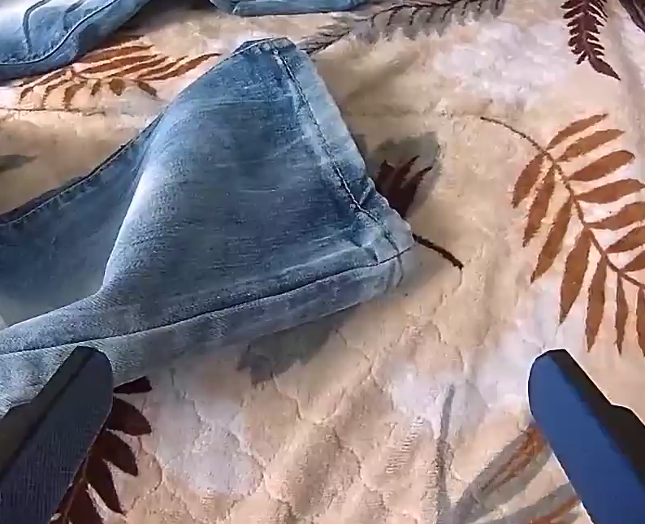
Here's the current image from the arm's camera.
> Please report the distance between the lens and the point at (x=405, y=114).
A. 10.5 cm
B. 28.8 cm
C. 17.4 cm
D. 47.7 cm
B.
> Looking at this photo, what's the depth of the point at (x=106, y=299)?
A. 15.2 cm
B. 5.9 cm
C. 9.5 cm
A.
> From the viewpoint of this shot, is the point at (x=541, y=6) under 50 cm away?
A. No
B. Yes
B.
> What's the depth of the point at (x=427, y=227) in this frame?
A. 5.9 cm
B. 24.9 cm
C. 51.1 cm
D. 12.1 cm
B.
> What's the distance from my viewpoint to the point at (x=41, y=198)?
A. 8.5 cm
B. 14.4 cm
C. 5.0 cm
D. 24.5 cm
D.
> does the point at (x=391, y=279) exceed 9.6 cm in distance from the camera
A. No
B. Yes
B.
